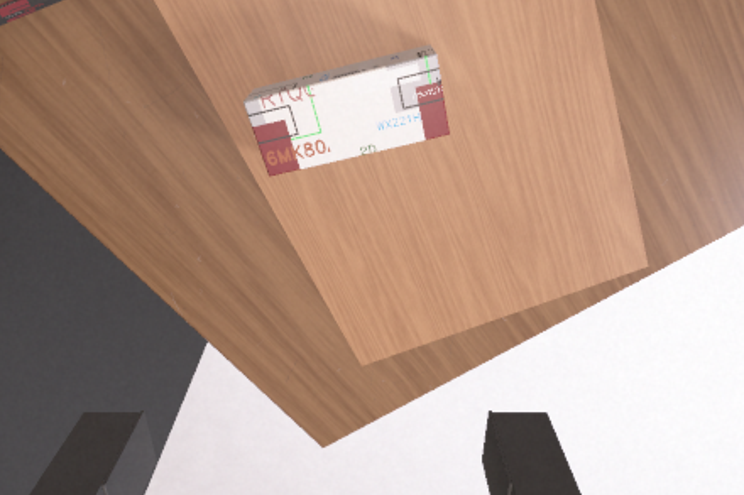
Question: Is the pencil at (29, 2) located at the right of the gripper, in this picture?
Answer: nope

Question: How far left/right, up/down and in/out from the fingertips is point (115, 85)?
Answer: 150mm to the left, 25mm up and 289mm forward

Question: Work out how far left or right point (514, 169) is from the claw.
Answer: 111mm to the right

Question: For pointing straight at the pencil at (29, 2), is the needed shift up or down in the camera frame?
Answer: up

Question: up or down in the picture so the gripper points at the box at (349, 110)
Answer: up

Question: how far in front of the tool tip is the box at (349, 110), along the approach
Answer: 250mm

